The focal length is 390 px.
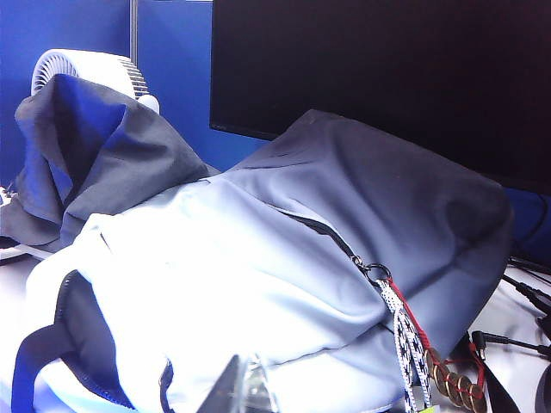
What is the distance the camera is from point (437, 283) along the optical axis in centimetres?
34.7

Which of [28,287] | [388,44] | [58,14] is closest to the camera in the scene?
[28,287]

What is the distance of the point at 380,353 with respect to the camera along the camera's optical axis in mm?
316

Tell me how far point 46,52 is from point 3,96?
126mm

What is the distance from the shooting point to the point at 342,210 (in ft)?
1.298

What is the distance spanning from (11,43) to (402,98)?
2.421ft

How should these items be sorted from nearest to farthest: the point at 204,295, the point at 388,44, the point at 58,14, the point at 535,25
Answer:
1. the point at 204,295
2. the point at 535,25
3. the point at 388,44
4. the point at 58,14

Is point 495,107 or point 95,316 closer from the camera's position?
point 95,316

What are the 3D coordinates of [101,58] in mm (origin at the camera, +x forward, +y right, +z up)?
(762, -347, 284)

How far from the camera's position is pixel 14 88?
77.9cm

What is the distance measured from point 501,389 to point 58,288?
40.5cm

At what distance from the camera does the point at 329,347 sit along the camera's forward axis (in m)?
0.322

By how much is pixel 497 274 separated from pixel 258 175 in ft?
0.885

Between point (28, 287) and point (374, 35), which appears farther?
point (374, 35)

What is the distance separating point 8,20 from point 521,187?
92.3cm

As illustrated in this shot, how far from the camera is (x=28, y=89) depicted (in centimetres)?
80.2

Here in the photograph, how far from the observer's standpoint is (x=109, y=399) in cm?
30.0

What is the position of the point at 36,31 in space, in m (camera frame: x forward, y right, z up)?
(0.785, -0.489, 0.349)

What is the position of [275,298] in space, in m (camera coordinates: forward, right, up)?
(0.328, -0.004, -0.079)

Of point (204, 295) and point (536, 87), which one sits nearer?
point (204, 295)

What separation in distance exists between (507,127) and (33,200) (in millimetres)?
602

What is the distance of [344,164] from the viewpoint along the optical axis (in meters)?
0.439

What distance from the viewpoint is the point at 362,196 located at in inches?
15.84
